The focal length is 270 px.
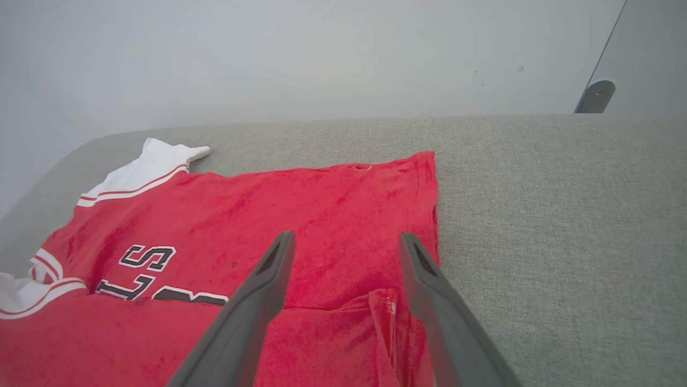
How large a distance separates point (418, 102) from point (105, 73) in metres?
0.71

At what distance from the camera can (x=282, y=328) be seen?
177 mm

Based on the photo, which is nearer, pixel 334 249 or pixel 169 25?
pixel 334 249

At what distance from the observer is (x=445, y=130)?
0.28 meters

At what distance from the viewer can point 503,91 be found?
434mm

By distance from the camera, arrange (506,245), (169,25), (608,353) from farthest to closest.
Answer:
(169,25)
(506,245)
(608,353)

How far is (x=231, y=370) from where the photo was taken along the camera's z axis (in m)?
0.06

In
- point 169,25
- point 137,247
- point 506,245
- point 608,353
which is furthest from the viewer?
point 169,25

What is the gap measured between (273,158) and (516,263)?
0.824 ft

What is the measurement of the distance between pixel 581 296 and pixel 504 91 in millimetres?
379

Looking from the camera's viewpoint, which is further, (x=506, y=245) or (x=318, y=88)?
(x=318, y=88)

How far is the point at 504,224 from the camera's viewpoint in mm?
197

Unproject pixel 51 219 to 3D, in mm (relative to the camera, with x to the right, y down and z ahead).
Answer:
(-400, 34, 349)

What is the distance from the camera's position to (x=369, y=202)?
23.1cm

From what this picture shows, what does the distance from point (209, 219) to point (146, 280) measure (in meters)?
0.07

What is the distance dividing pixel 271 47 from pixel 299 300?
44.6 centimetres

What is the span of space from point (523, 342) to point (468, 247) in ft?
0.21

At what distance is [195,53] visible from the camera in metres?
0.51

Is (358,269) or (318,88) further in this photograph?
(318,88)

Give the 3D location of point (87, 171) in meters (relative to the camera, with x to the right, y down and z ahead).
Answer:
(-0.402, -0.035, 0.407)

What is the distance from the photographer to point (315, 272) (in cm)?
20.1

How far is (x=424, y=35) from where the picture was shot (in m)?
0.40

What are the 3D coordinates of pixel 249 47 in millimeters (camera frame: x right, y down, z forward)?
(-168, -265, 475)
